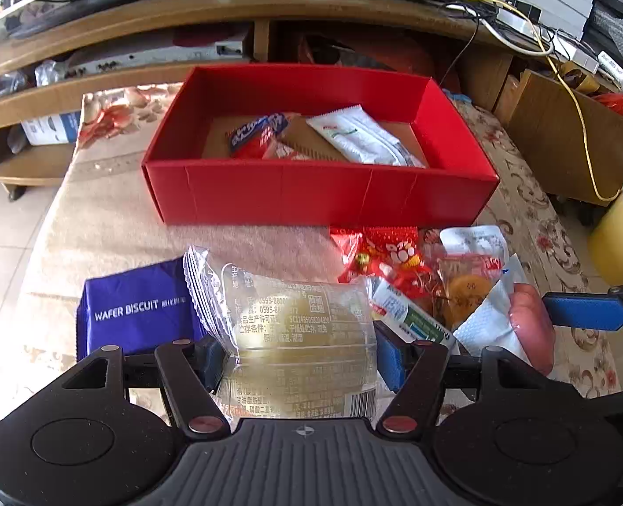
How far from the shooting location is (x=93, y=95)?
14.32 inches

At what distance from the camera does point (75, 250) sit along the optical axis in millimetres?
239

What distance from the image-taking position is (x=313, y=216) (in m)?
0.266

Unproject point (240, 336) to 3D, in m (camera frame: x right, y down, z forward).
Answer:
(-0.024, 0.028, 0.107)

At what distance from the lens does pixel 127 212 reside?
0.269m

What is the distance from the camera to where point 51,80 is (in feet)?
1.166

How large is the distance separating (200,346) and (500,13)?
869 millimetres

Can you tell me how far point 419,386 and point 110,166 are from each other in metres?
0.357

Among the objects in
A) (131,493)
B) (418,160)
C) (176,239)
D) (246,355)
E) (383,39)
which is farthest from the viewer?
(383,39)

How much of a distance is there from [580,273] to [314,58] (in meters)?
0.469

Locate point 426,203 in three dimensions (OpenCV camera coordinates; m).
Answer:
(0.094, -0.040, 0.256)

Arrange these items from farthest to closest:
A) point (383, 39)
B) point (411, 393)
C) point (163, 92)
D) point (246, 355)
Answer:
point (383, 39)
point (163, 92)
point (246, 355)
point (411, 393)

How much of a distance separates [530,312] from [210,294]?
0.134m

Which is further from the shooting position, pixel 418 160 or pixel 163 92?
pixel 163 92

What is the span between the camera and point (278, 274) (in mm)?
248

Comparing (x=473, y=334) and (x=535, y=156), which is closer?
(x=473, y=334)

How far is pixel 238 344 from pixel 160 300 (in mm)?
134

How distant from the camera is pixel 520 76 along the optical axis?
1.471 ft

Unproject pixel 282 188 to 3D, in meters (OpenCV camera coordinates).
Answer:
(-0.021, -0.047, 0.237)

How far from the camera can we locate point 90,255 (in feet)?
0.781

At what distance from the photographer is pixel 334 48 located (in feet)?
1.501

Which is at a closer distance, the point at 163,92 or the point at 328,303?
the point at 328,303

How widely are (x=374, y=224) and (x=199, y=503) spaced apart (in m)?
0.258
